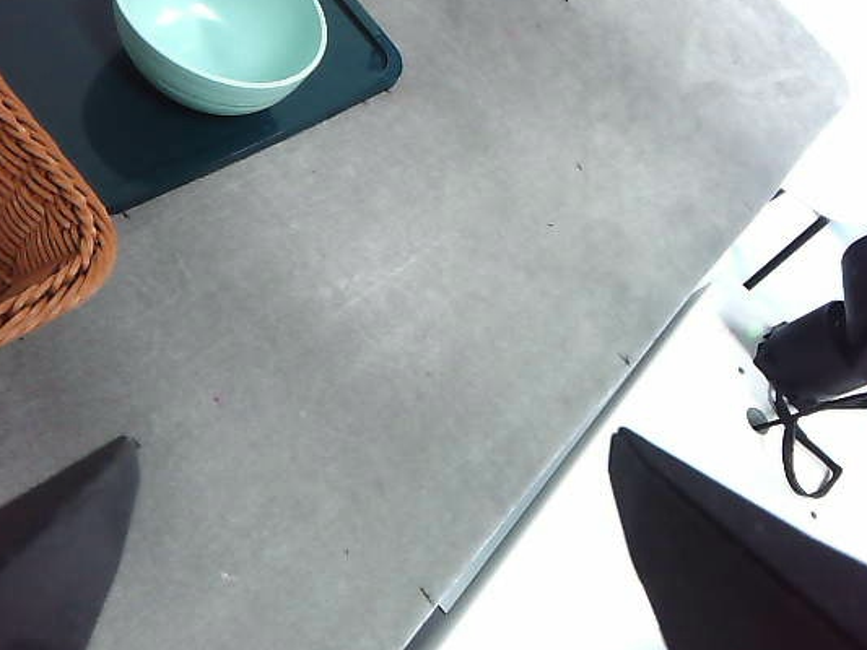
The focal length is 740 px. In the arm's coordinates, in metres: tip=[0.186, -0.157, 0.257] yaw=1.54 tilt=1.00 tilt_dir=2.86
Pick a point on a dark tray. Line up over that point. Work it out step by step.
Dark tray: pixel (36, 15)
Where the gripper would land: (174, 649)
Error right in the picture ≈ -0.127 m
Error up in the picture ≈ 0.319 m
Picture right, in the arm's axes = (cos(yaw), sin(yaw)) = (cos(1.54), sin(1.54)) = (0.031, 1.000)
Picture up, in the arm's axes = (-sin(yaw), cos(yaw)) = (-1.000, 0.031)
Move = error right × picture right + error up × picture up = -0.127 × (0.031, 1.000) + 0.319 × (-1.000, 0.031) = (-0.323, -0.117) m
New position = tip + move = (0.186, -0.157) + (-0.323, -0.117) = (-0.137, -0.274) m
Distance to move = √((-0.323)² + (-0.117)²) = 0.344 m
Lined up to begin with (within 0.02 m)? 0.344 ≥ 0.02, so no
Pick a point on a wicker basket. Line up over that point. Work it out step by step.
Wicker basket: pixel (8, 238)
Where the gripper would land: (174, 649)
Error right in the picture ≈ -0.102 m
Error up in the picture ≈ 0.160 m
Picture right, in the arm's axes = (cos(yaw), sin(yaw)) = (cos(1.54), sin(1.54)) = (0.031, 1.000)
Picture up, in the arm's axes = (-sin(yaw), cos(yaw)) = (-1.000, 0.031)
Move = error right × picture right + error up × picture up = -0.102 × (0.031, 1.000) + 0.160 × (-1.000, 0.031) = (-0.163, -0.097) m
New position = tip + move = (0.186, -0.157) + (-0.163, -0.097) = (0.023, -0.254) m
Distance to move = √((-0.163)² + (-0.097)²) = 0.190 m
Lined up to begin with (within 0.02 m)? 0.190 ≥ 0.02, so no
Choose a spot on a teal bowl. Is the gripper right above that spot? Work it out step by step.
Teal bowl: pixel (222, 23)
Where the gripper would land: (174, 649)
Error right in the picture ≈ -0.025 m (as if seen from straight overhead; perspective puts the point's pixel right of the landing spot)
Error up in the picture ≈ 0.357 m
Picture right, in the arm's axes = (cos(yaw), sin(yaw)) = (cos(1.54), sin(1.54)) = (0.031, 1.000)
Picture up, in the arm's axes = (-sin(yaw), cos(yaw)) = (-1.000, 0.031)
Move = error right × picture right + error up × picture up = -0.025 × (0.031, 1.000) + 0.357 × (-1.000, 0.031) = (-0.358, -0.014) m
New position = tip + move = (0.186, -0.157) + (-0.358, -0.014) = (-0.172, -0.171) m
Distance to move = √((-0.358)² + (-0.014)²) = 0.358 m
Lined up (within 0.02 m)? 0.358 ≥ 0.02, so no
